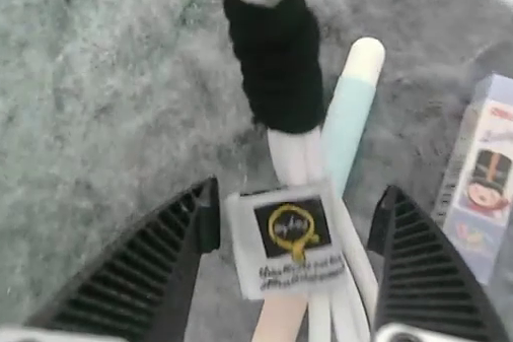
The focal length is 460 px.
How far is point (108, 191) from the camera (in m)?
0.14
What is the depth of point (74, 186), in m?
0.14
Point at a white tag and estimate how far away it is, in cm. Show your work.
Position in the image: (283, 229)
Opposite edges: (233, 249), (336, 233)
Size in the image = sqrt((336 - 233)**2 + (249 - 233)**2) = 104 px
Real size ~ 2.7 cm
Distance from the camera = focal length * real size / size in the image = 460 * 2.7 / 104 = 11.9 cm
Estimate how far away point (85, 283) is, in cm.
8.8
